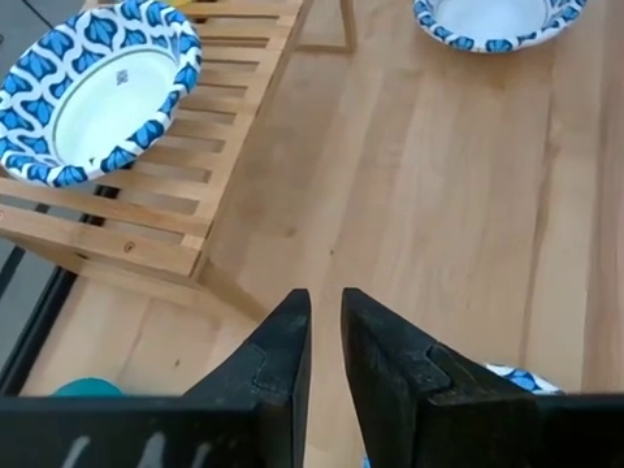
Prompt: How far is it from point [287, 53] over to point [339, 403]? Use millimeters. Digits only.
Response: 320

Prompt: Estimate the camera's range to point [85, 61]. Use millimeters. Digits only.
Response: 379

Prompt: Depth estimate for point [525, 265], please. Use millimeters. Digits only.
Response: 405

Prompt: Give the 3D distance separating point [525, 265] and point [11, 280]. Use millimeters. Digits only.
Response: 1789

Prompt: Along the viewing direction, how far away is point [508, 233]? Use millimeters. Digits only.
Response: 420

Prompt: what is distance of point [492, 44] to the camera
Use millimeters. Digits only.
Response: 465

